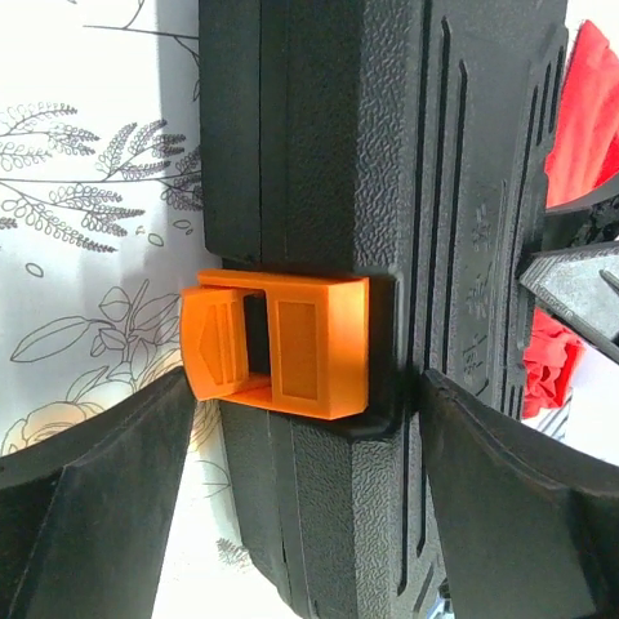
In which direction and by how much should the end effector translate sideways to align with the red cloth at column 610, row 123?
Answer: 10.1 inches to the right
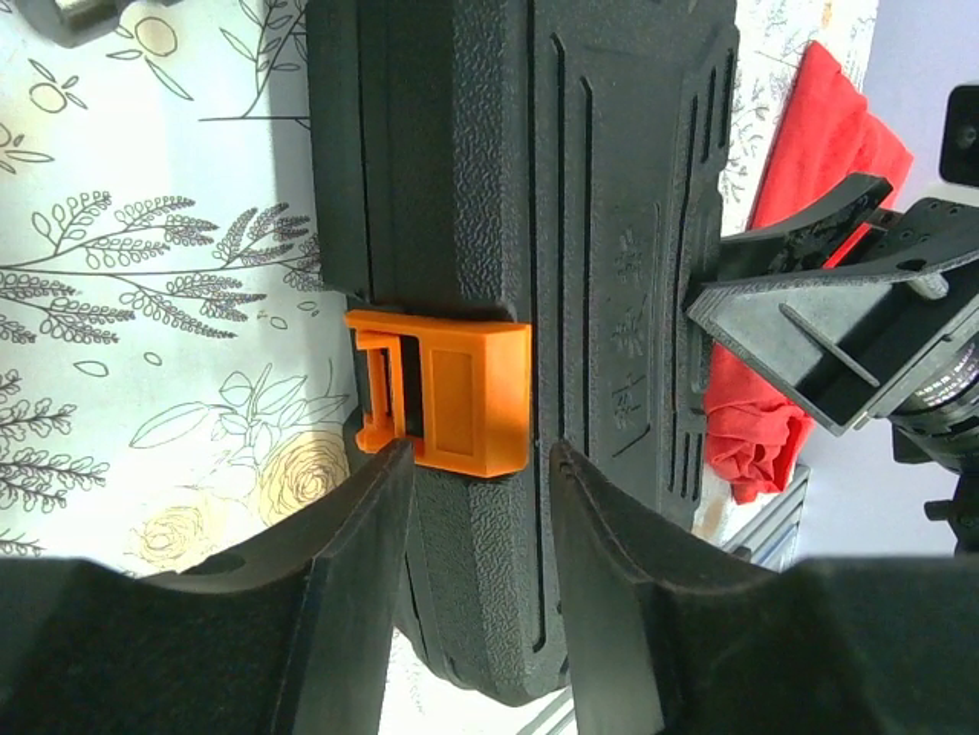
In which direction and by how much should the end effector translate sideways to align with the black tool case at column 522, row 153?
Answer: 0.4 inches to the right
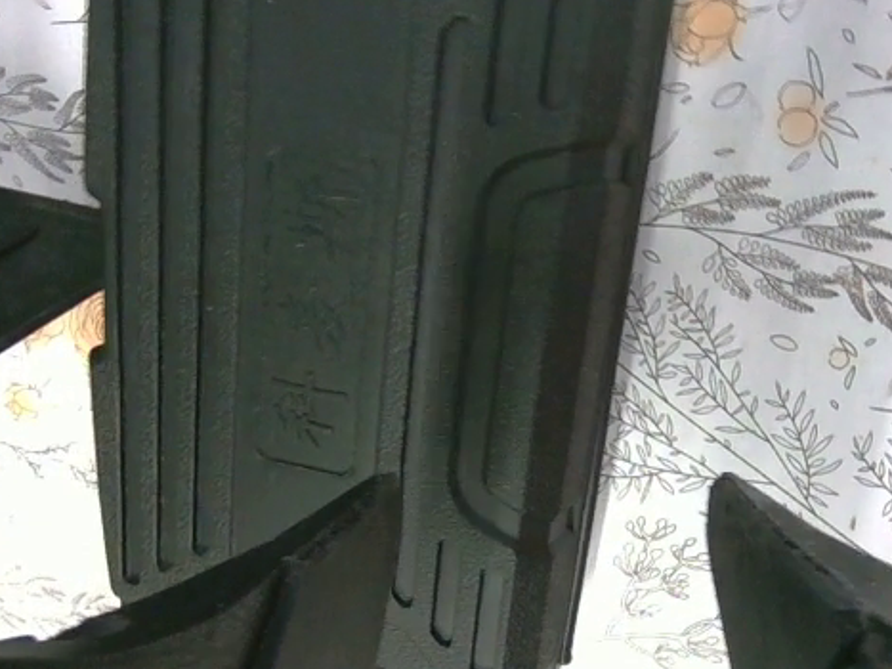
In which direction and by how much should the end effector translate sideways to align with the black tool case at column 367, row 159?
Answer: 1.7 inches to the left
